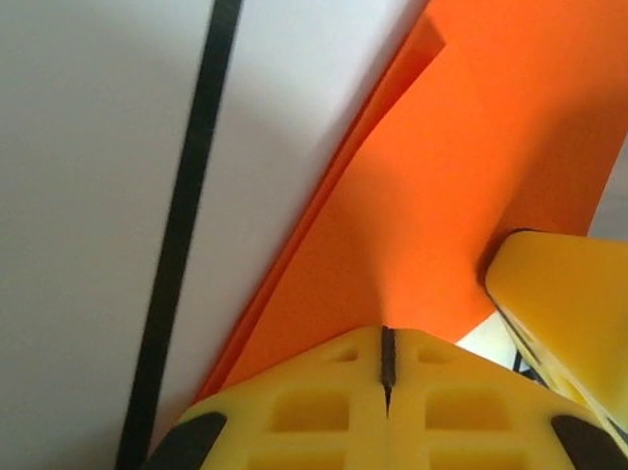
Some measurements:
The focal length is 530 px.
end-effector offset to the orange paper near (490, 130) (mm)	right: 21, up: 30 and forward: 32
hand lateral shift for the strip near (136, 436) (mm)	left: 33
